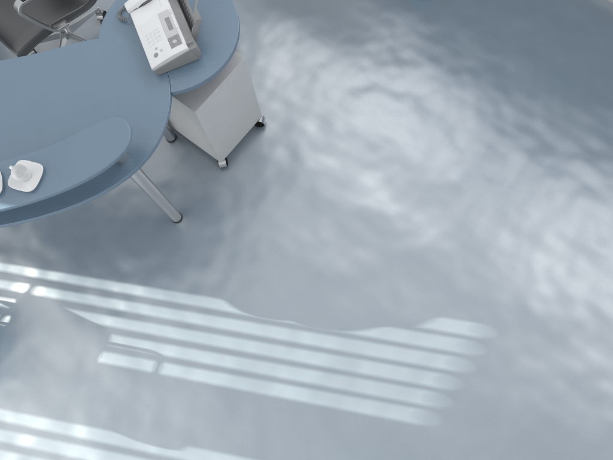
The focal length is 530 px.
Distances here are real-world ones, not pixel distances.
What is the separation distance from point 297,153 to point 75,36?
1.51 meters

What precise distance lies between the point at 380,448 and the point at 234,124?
1.73m

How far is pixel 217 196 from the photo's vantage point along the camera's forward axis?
114 inches

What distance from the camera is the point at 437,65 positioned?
3.04m

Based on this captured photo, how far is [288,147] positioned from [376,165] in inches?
19.7

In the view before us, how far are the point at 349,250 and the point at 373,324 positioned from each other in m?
0.40

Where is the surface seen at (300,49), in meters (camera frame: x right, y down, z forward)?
(-0.03, -1.07, 3.14)

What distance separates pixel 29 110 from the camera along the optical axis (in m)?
2.24

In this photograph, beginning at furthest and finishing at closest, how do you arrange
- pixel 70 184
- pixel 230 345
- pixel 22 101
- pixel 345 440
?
pixel 230 345 → pixel 345 440 → pixel 22 101 → pixel 70 184

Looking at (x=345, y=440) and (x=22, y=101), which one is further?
(x=345, y=440)

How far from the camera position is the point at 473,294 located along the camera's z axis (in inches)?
104

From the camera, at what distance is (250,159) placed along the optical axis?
2.94 metres

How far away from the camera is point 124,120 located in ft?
6.66

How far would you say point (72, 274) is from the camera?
9.22 ft

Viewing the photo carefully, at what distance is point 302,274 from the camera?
273cm

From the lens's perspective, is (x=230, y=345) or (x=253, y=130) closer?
(x=230, y=345)

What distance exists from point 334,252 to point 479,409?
1018 millimetres

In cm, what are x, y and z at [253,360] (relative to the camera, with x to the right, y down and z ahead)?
(-26, 64, 261)

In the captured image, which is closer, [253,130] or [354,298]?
[354,298]

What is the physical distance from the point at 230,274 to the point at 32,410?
1164mm

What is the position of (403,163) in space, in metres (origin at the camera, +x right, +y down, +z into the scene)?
(0.52, -0.36, 2.88)

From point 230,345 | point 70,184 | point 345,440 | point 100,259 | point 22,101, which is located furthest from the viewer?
point 100,259

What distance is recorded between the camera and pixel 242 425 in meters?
2.53
